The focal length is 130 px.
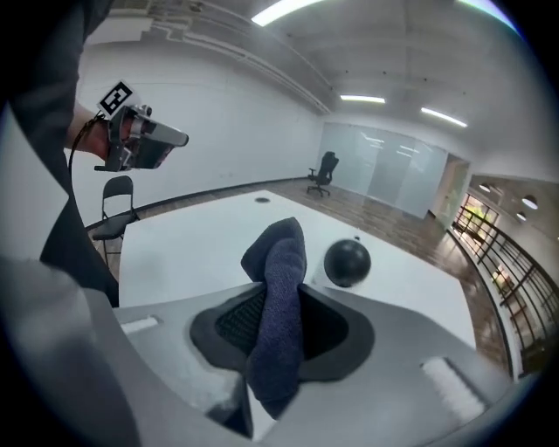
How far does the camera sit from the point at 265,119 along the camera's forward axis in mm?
2656

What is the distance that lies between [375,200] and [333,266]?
4661 millimetres

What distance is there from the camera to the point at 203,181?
7.762ft

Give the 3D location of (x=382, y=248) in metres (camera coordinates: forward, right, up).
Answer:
(0.338, 0.296, -0.081)

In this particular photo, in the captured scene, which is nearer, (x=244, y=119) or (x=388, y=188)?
(x=244, y=119)

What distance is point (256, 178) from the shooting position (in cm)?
332.1

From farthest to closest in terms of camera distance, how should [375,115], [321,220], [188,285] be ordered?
[375,115] > [321,220] > [188,285]

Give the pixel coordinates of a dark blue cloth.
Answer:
[278,289]

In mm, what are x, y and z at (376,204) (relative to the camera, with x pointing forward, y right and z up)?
(3318, 2650, 483)

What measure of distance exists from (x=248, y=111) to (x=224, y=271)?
327.7 centimetres

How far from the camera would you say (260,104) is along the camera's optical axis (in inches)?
93.66

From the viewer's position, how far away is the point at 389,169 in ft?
10.640

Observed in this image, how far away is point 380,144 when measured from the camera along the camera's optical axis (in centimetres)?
316.8

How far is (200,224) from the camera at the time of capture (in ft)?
1.119

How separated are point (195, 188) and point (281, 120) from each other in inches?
107.00

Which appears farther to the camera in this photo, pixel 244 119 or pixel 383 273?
pixel 244 119

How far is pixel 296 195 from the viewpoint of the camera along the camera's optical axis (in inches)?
120.38

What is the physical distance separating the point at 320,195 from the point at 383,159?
8.081 ft
